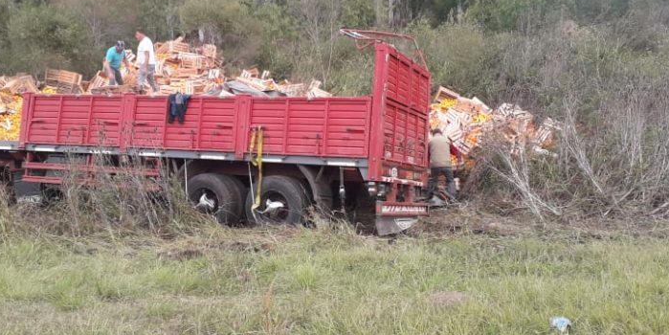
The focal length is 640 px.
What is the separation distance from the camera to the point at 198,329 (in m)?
4.12

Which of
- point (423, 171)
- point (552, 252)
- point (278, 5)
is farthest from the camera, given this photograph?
point (278, 5)

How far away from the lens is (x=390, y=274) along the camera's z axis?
5.56m

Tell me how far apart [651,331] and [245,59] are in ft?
56.3

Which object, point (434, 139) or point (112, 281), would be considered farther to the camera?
point (434, 139)

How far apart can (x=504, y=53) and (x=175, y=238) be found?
37.0ft

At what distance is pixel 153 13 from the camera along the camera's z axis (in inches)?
958

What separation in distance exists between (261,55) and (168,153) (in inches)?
456

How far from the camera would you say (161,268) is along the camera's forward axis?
5.89m

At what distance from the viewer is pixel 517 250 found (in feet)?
21.6

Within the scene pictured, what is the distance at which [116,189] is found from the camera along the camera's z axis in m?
8.05

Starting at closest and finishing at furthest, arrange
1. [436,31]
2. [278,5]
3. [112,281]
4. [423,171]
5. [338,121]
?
[112,281], [338,121], [423,171], [436,31], [278,5]

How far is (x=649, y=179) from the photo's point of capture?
9678 millimetres

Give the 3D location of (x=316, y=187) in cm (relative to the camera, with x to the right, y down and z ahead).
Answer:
(-24, 25, 839)

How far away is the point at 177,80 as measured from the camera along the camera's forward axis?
15332mm

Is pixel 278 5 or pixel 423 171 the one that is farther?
pixel 278 5

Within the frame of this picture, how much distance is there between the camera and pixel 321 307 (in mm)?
4439

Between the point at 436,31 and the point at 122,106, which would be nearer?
the point at 122,106

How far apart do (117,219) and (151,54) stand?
5.65 meters

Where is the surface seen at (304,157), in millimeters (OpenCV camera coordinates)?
(-391, -133, 8366)

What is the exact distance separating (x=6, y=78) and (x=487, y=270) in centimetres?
1533

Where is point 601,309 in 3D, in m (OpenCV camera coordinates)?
(1.68, 0.89, 4.15)

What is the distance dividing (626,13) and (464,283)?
22875 mm
